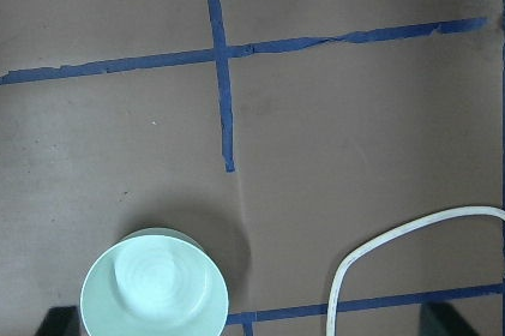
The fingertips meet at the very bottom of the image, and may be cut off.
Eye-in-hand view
[INFO] the mint-green bowl at [154, 301] sideways correction: 0.059 m left
[INFO] fingertip approach distance the mint-green bowl at [154, 301]: 0.321 m
